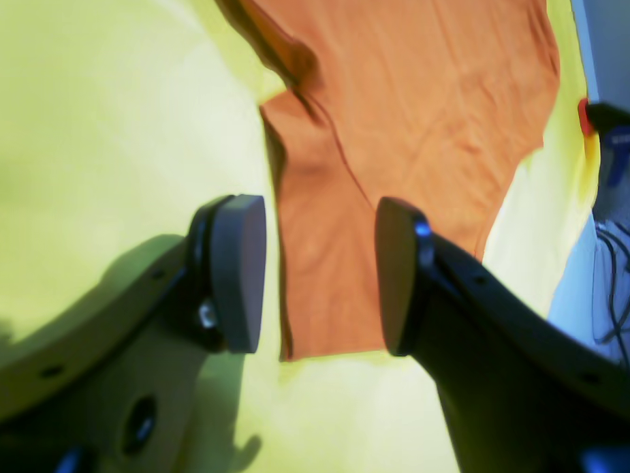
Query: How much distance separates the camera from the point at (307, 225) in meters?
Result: 0.194 meters
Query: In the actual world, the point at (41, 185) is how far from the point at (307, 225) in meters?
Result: 0.113 meters
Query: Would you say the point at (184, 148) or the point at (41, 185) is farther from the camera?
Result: the point at (184, 148)
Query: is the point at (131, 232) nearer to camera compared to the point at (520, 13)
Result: yes
